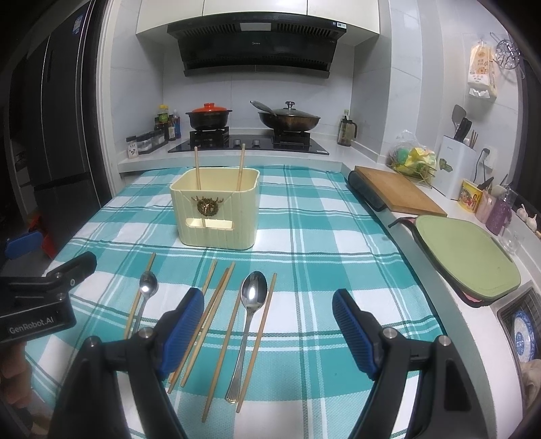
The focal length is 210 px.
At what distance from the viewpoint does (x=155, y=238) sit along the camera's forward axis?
41.8cm

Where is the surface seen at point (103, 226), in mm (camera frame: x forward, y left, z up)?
(444, 452, 21)

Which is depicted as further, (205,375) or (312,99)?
(312,99)

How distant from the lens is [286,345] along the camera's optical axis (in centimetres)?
24.7

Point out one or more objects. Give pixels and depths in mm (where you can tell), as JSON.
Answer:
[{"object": "range hood", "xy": [256, 47]}, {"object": "orange-lidded pot", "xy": [210, 116], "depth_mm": 889}, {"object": "cream utensil holder", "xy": [216, 212], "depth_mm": 356}, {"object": "lidded wok", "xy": [289, 118], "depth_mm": 845}, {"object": "larger spoon", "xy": [250, 317], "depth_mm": 279}, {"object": "teal-and-white checked cloth", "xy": [321, 236], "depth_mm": 447}]

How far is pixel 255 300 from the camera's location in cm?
29.4

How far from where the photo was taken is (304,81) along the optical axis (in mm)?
1037

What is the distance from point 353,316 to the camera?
9.0 centimetres

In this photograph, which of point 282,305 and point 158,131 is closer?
point 282,305

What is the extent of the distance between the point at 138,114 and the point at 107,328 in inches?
43.60

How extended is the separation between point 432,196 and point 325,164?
0.462m

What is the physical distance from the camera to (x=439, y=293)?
0.257m

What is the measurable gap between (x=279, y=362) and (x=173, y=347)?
19.9 centimetres

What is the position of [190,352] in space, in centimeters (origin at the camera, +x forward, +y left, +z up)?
(22.7, 10.0, -15.6)

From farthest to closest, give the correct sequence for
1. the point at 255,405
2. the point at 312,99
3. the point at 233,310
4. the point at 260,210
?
1. the point at 312,99
2. the point at 260,210
3. the point at 233,310
4. the point at 255,405

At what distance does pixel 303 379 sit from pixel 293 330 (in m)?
0.075

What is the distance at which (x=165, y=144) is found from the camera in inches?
40.85

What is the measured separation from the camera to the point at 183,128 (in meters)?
1.205
